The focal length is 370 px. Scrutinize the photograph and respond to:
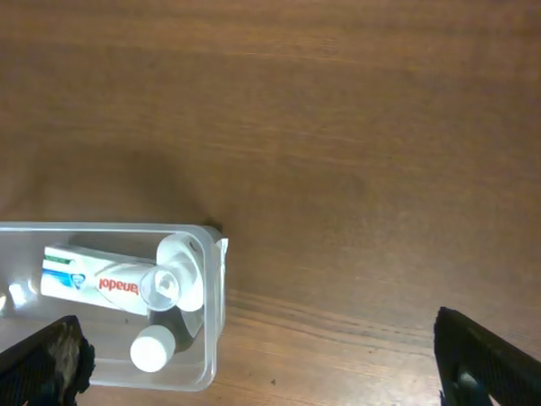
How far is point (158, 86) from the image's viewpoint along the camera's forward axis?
37.8cm

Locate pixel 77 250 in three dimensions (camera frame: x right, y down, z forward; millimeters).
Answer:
(-202, 50, 368)

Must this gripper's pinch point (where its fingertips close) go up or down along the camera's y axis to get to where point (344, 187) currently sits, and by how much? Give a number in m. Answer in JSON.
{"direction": "up", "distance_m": 0.049}

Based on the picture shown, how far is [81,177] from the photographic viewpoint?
38.8 cm

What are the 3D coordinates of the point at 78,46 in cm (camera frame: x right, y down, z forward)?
(-21.1, -17.1, 38.3)

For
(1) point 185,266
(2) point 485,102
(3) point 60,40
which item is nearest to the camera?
(1) point 185,266

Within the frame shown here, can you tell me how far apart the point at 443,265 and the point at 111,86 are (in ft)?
1.268

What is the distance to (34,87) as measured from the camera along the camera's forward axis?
1.277 ft

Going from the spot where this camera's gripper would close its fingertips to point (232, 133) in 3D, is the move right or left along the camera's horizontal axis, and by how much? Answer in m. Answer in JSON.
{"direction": "left", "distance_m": 0.032}

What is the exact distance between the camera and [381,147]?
0.363 m

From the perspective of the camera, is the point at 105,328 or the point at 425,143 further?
the point at 105,328

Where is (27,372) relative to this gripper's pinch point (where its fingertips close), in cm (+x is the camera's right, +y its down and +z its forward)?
(-4.2, 0.0, -2.5)

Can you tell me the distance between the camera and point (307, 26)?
14.34 inches

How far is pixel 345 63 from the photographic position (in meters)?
0.363

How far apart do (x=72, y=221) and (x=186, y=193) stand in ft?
0.446

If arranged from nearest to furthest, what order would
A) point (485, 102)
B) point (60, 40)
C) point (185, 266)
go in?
point (185, 266) → point (485, 102) → point (60, 40)

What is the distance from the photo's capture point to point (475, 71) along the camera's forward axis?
354mm

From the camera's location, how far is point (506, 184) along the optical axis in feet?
1.167

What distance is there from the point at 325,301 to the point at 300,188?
0.116m

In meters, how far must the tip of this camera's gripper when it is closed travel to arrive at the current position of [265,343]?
0.306

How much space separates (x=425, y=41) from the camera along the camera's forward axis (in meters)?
0.357

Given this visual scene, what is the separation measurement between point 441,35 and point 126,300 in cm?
40.0

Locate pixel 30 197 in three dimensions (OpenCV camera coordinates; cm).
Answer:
(-27.2, -0.6, 39.4)

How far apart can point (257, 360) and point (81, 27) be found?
40.4cm

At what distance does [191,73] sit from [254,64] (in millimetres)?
66

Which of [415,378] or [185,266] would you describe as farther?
[415,378]

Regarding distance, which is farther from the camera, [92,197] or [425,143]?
[92,197]
